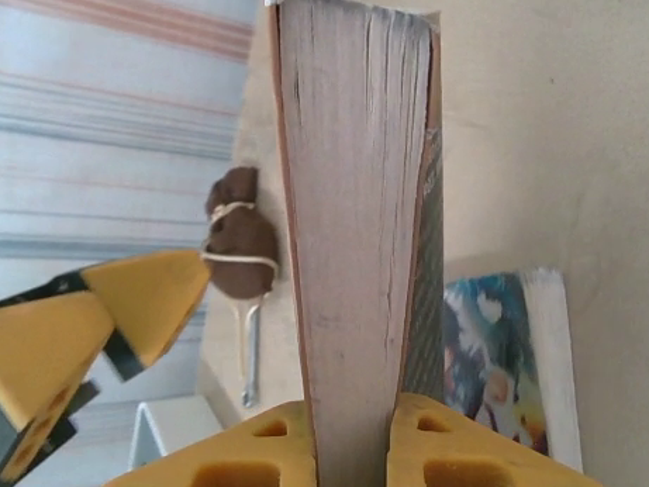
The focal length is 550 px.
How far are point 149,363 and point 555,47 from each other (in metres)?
0.230

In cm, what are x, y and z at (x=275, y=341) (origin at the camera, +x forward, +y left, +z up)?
(43.9, 3.8, -7.7)

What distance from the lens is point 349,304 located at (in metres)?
0.074

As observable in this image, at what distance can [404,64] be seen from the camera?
0.072 m

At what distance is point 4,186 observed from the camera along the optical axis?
459 millimetres

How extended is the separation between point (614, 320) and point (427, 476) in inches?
6.34

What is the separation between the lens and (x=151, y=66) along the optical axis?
0.481m

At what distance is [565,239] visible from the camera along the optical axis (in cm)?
21.7

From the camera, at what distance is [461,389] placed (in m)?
0.242

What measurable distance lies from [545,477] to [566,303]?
16.6 cm

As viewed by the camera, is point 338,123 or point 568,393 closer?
point 338,123

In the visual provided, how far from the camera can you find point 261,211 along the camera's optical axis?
464 mm

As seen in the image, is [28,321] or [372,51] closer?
[372,51]

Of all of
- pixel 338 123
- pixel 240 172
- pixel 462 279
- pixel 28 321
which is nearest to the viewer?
pixel 338 123

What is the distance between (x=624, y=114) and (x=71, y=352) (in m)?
0.208

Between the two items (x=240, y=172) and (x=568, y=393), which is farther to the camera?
(x=240, y=172)

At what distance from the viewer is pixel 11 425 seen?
154mm

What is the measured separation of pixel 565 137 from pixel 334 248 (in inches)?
7.13

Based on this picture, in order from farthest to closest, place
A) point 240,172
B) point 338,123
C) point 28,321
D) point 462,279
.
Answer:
point 240,172
point 462,279
point 28,321
point 338,123

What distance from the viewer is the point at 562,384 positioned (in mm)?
205

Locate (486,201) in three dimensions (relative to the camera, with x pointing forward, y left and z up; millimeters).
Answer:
(253, -76, 19)

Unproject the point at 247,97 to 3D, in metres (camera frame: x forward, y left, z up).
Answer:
(0.499, 0.069, 0.132)

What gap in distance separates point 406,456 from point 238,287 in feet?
1.207
